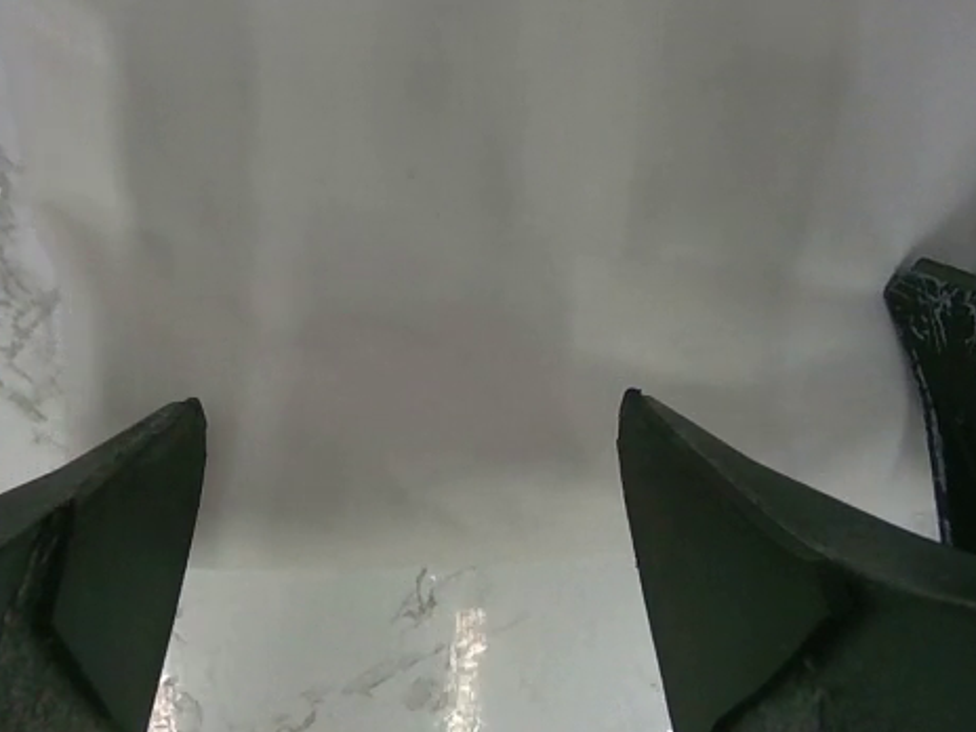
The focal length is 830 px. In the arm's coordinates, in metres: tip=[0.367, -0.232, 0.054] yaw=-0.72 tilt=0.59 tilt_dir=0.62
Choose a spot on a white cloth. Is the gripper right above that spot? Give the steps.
White cloth: at (444, 125)
Spot straight below the gripper: (385, 349)
Offset right in the picture ≈ 0.012 m
Offset up in the picture ≈ 0.049 m
Picture right, in the arm's axes = (cos(yaw), sin(yaw)) = (cos(-0.72), sin(-0.72)) = (0.752, -0.659)
Picture up, in the arm's axes = (-sin(yaw), cos(yaw)) = (0.659, 0.752)
Move = offset right × picture right + offset up × picture up = 0.012 × (0.752, -0.659) + 0.049 × (0.659, 0.752) = (0.041, 0.029) m
Target = tip + move = (0.367, -0.232) + (0.041, 0.029) = (0.408, -0.203) m
Distance to move = √(0.041² + 0.029²) = 0.050 m
Lined up (within 0.02 m)? 0.050 ≥ 0.02, so no
